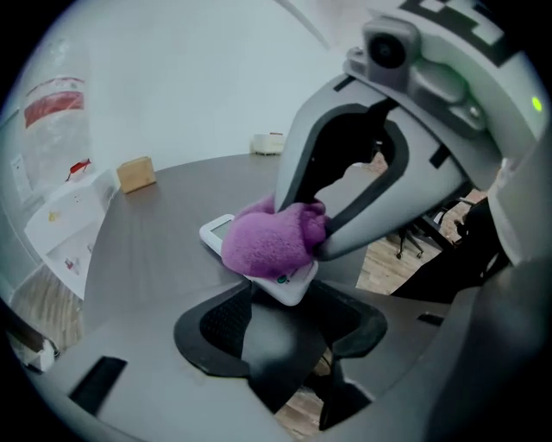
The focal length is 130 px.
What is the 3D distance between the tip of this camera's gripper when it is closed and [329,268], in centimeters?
5.0

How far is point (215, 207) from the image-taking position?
215mm

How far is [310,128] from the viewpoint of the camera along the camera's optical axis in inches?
3.40

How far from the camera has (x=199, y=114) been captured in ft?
1.611

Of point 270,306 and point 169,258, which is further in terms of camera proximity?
point 169,258

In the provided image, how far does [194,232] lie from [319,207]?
6.33 inches

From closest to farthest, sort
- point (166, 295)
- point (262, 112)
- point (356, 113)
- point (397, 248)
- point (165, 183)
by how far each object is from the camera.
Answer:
point (356, 113), point (166, 295), point (165, 183), point (262, 112), point (397, 248)

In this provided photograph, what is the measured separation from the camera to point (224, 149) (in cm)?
69.4

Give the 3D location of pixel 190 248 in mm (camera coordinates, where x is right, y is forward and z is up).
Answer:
(-105, 136, -34)

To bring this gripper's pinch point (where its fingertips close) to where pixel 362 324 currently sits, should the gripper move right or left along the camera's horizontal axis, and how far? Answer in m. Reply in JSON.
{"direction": "right", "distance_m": 0.019}

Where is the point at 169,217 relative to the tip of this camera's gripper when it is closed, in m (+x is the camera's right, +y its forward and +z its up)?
(-0.192, 0.072, 0.057)

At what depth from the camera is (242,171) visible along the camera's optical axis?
424mm

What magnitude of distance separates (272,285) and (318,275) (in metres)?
0.053

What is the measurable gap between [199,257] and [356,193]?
37.8cm

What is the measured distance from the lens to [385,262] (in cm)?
105.6

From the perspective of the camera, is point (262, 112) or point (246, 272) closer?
point (246, 272)

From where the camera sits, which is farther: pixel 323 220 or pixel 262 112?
pixel 262 112

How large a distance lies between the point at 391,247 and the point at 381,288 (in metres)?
0.675

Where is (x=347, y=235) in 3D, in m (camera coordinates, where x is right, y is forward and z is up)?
(0.044, 0.078, -0.010)

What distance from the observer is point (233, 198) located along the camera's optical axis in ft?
0.810

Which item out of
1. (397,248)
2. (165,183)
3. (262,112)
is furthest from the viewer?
(397,248)

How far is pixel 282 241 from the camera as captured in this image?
7.5cm

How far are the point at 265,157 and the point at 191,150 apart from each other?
0.403 metres

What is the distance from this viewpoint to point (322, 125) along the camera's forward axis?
3.16 inches

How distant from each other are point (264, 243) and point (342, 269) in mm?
100

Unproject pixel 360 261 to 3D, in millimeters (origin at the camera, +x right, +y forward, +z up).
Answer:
(97, 137, -50)

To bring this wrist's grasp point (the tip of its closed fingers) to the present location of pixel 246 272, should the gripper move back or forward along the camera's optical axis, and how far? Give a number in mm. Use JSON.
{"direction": "back", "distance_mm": 37}
